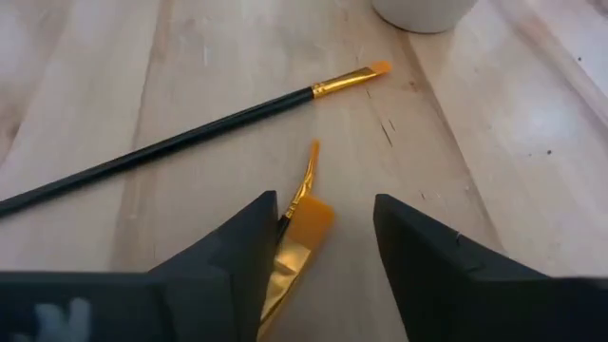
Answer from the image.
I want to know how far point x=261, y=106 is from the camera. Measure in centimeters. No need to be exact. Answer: The depth is 12 cm.
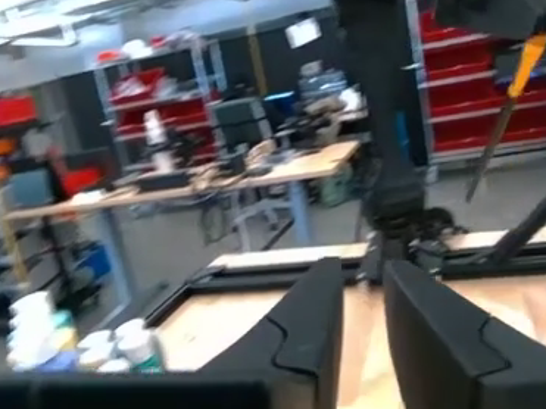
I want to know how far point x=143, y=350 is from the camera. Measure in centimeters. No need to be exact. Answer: The depth is 49 cm.
